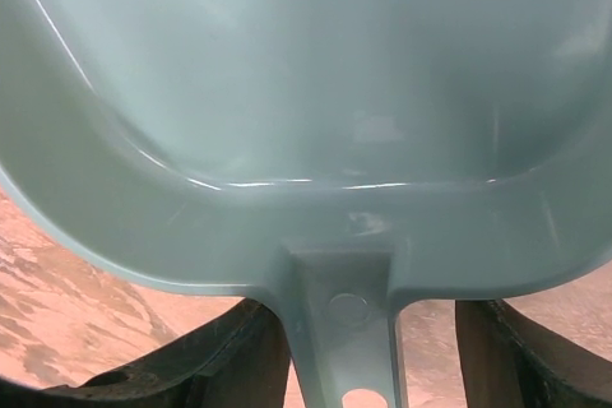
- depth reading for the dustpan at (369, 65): 10.7 cm
